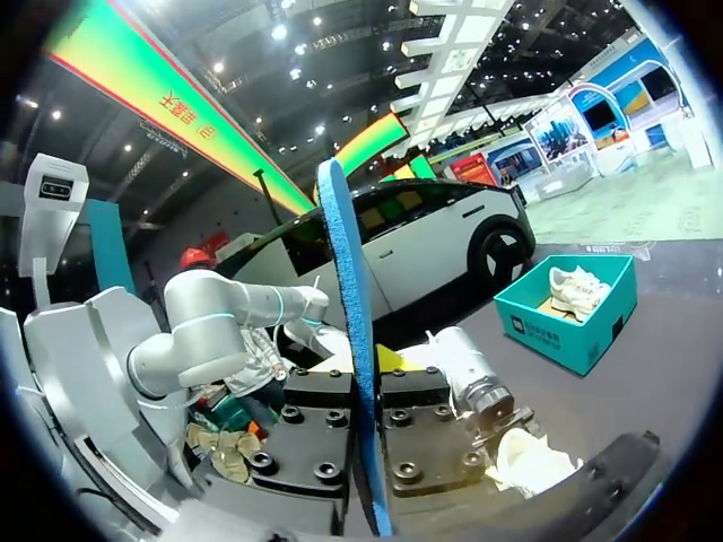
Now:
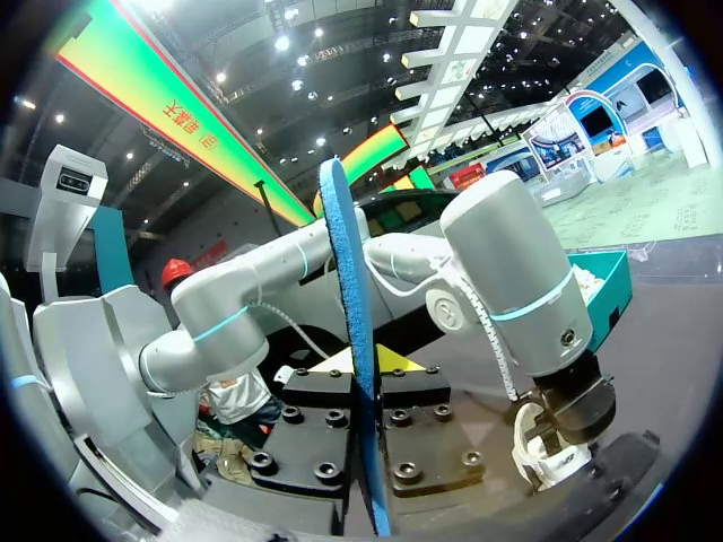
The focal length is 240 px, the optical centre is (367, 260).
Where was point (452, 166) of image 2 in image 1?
[453, 155]
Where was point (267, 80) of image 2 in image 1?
[265, 69]
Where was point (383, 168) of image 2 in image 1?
[383, 157]
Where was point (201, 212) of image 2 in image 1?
[200, 203]
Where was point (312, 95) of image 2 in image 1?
[311, 83]
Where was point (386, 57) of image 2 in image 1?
[386, 45]
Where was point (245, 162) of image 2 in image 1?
[244, 151]
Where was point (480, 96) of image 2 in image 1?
[482, 86]
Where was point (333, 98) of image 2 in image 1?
[333, 87]
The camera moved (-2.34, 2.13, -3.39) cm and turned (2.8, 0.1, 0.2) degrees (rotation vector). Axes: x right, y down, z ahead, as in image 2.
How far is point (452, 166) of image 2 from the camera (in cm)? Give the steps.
Match in image 1: (453, 155)
Lens distortion: too large to triangulate
Depth ~ 714.3 cm
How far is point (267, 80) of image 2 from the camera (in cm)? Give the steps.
Match in image 1: (265, 69)
Lens distortion: too large to triangulate
Depth ~ 399.4 cm
